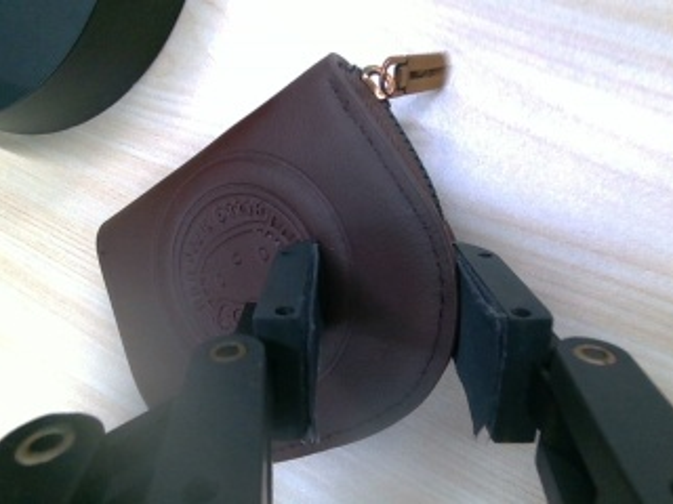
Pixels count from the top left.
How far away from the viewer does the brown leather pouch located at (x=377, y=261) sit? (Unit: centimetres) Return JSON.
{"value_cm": 9.2}
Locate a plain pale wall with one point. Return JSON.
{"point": null}
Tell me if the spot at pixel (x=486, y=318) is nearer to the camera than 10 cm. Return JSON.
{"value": true}
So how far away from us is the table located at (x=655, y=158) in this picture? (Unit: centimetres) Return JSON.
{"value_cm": 12.0}
